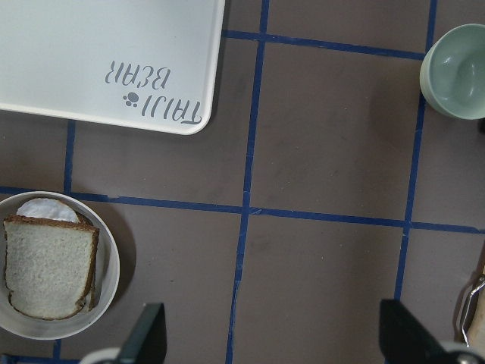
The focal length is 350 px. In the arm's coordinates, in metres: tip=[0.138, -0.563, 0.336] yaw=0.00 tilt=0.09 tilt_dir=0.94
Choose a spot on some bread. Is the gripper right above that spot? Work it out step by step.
Bread: pixel (51, 253)
Spot straight below the gripper: (240, 218)
Error right in the image ≈ -0.245 m
Error up in the image ≈ -0.034 m
Image right, in the arm's axes = (cos(yaw), sin(yaw)) = (cos(0.00), sin(0.00)) = (1.000, 0.000)
Image up, in the arm's axes = (-sin(yaw), cos(yaw)) = (0.000, 1.000)
Move = error right * image right + error up * image up = -0.245 * (1.000, 0.000) + (-0.034) * (0.000, 1.000) = (-0.245, -0.034) m
Target = tip + move = (0.138, -0.563) + (-0.245, -0.034) = (-0.107, -0.597) m
Length of the move = sqrt((-0.245)^2 + (-0.034)^2) = 0.247 m
Lined up (within 0.02 m)? 0.247 >= 0.02, so no
